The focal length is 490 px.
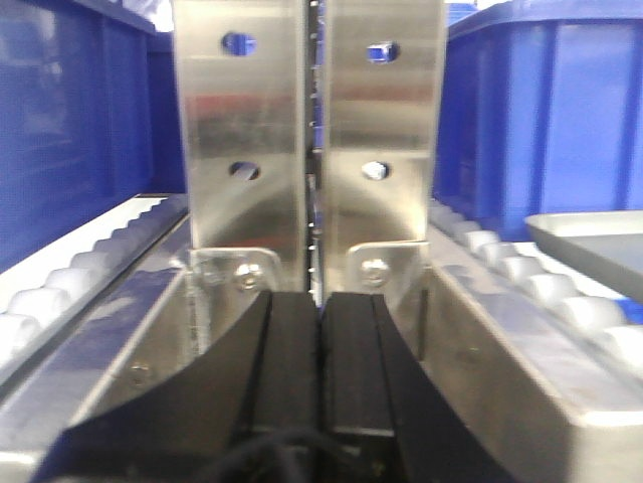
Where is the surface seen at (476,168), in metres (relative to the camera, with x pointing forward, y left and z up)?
(0.410, -0.137, 0.042)

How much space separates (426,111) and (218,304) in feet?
0.454

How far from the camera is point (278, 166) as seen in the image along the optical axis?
207 mm

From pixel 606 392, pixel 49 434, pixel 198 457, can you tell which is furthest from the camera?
pixel 606 392

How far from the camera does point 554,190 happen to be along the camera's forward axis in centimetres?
37.9

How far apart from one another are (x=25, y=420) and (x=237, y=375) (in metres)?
0.090

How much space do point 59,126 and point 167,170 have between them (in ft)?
0.737

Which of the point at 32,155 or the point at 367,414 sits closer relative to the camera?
the point at 367,414

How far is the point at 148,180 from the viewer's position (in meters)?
0.508

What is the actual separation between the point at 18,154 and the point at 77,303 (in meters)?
0.101

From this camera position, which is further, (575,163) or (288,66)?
(575,163)

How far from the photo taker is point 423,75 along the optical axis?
0.659 feet

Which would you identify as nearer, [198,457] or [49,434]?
[198,457]

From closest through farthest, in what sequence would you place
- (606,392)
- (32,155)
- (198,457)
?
(198,457)
(606,392)
(32,155)

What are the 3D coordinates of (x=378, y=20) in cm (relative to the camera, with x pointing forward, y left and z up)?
(19.6, -2.7, 7.8)

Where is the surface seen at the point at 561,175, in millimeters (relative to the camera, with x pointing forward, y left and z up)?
(376, -189, 33)

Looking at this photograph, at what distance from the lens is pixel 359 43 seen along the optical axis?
191mm

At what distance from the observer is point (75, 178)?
376 millimetres

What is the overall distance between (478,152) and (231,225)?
0.264 meters

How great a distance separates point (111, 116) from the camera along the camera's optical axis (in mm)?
423

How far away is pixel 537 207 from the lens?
38.0 cm

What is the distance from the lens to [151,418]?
0.067m
